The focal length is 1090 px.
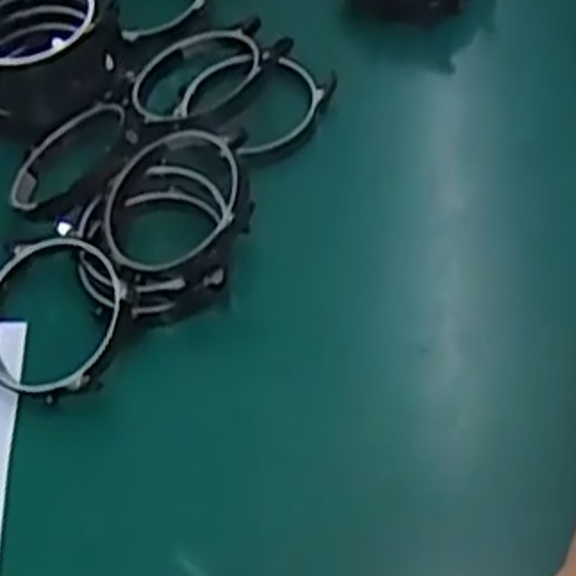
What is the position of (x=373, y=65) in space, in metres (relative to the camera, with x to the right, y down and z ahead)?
(0.030, -0.078, 0.379)

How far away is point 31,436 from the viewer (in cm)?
29.6

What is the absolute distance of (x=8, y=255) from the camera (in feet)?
1.03

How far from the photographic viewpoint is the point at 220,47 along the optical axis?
37.0cm

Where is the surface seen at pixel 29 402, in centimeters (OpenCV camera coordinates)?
(-7.0, 3.1, 29.9)

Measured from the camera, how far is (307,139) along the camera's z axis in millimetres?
353

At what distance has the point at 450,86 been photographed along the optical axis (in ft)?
1.26

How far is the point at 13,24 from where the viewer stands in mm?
369

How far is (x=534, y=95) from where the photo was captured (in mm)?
380

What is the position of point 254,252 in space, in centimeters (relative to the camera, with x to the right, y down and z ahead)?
(-1.0, -1.1, 32.5)

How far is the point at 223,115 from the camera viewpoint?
13.52 inches

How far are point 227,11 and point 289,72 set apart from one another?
52mm

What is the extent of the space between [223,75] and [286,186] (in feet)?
0.15

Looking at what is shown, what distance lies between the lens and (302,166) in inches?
13.82
